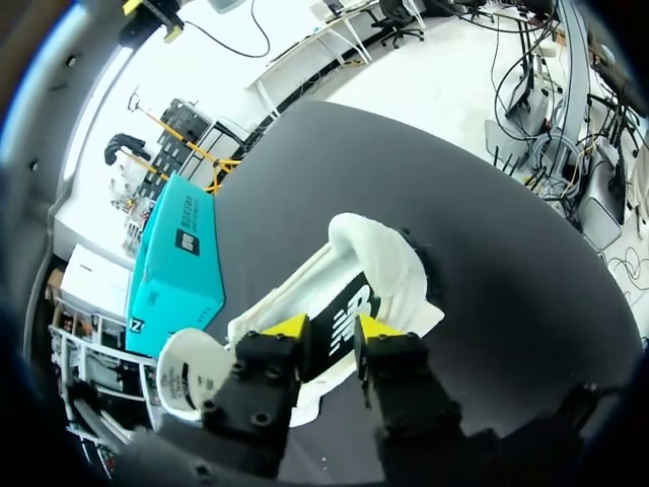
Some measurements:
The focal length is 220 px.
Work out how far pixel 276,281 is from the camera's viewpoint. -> 11.1 in
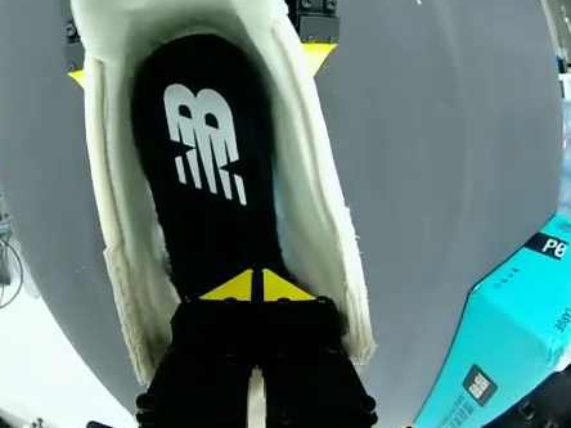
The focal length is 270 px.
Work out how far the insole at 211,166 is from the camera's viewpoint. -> 4.7 in
